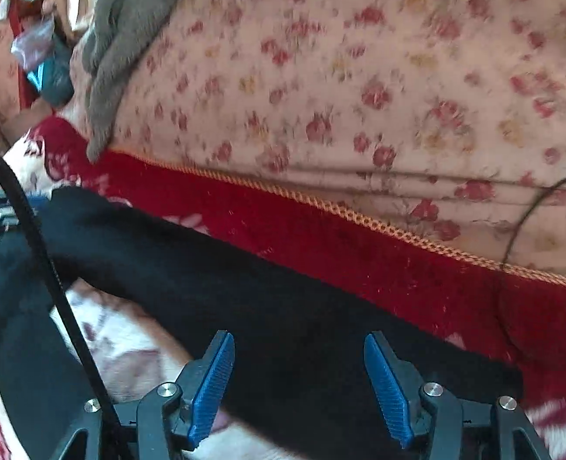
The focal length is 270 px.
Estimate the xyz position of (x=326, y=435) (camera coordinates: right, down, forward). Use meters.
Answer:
(0.024, 0.113, 0.116)

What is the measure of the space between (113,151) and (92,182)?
8.6 cm

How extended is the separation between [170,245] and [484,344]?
0.904 feet

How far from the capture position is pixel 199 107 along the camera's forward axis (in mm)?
311

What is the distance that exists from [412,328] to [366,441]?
3.43 inches

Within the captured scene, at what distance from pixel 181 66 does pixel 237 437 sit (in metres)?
0.435

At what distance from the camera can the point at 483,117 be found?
16.5cm

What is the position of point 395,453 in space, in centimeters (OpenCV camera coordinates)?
(6.3, 12.3, 10.1)

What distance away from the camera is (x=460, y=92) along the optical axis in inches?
6.84

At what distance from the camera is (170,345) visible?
0.162m

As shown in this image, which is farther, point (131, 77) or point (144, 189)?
point (131, 77)

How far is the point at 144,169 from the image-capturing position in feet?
1.253

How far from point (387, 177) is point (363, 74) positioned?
103mm

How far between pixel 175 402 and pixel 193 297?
0.400 ft

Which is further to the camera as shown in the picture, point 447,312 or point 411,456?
point 447,312

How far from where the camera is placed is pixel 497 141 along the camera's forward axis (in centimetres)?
16.1

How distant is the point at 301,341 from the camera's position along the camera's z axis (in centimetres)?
16.1

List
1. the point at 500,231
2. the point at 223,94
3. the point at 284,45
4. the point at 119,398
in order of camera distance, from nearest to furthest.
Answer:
the point at 119,398 < the point at 500,231 < the point at 284,45 < the point at 223,94

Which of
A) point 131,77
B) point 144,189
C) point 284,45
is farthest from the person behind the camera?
point 131,77

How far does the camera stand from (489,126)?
16.4cm

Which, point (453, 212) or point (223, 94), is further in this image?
point (223, 94)

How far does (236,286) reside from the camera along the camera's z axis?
193mm

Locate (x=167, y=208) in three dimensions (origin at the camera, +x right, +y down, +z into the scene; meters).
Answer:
(-0.136, -0.029, 0.298)
